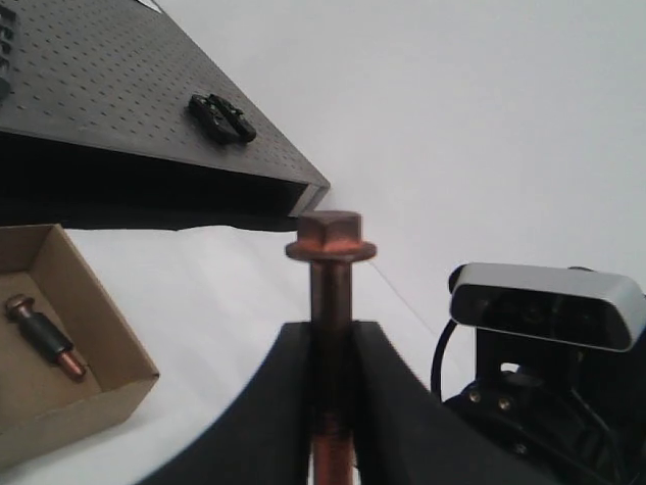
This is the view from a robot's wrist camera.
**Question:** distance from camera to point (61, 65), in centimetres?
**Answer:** 57.4

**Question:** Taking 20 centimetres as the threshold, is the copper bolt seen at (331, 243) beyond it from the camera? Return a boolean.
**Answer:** false

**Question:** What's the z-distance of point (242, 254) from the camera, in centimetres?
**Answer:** 62.2

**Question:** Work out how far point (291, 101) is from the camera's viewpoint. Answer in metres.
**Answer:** 0.934

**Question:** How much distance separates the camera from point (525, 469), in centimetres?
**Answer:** 6.4

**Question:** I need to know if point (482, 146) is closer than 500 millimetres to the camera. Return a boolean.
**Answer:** false

